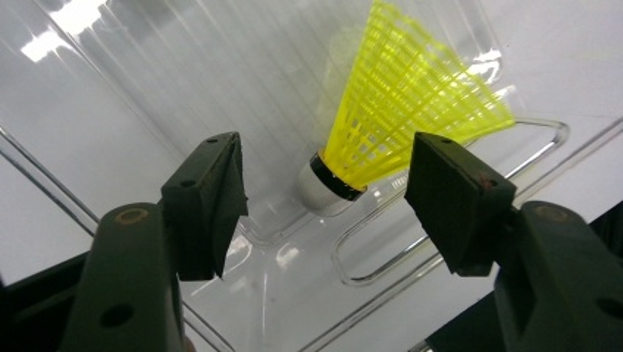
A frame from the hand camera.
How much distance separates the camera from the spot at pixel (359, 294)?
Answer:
about 18.1 cm
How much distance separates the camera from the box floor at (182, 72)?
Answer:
about 13.6 cm
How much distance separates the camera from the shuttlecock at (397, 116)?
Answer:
about 11.8 cm
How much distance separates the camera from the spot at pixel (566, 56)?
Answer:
about 16.3 cm
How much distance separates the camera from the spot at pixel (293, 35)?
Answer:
about 13.9 cm
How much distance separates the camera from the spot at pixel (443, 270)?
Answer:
about 18.6 cm
